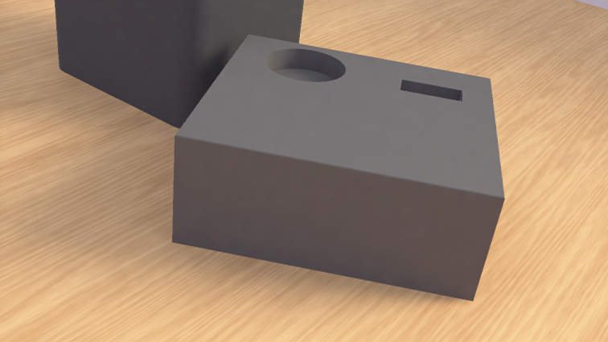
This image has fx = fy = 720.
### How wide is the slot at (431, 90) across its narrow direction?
Roughly 1.5 cm.

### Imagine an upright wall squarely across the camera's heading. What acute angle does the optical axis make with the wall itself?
Roughly 59 degrees.

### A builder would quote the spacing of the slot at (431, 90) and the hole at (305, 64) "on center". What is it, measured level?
Roughly 7.3 cm.

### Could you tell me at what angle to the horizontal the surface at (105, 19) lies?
Roughly 90 degrees.

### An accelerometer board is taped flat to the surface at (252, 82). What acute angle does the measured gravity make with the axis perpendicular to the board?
Roughly 0 degrees.

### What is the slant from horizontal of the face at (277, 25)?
Roughly 90 degrees.

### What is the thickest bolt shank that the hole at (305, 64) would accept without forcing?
Roughly 4.7 cm.

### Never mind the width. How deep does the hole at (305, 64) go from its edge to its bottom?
Roughly 1.3 cm.

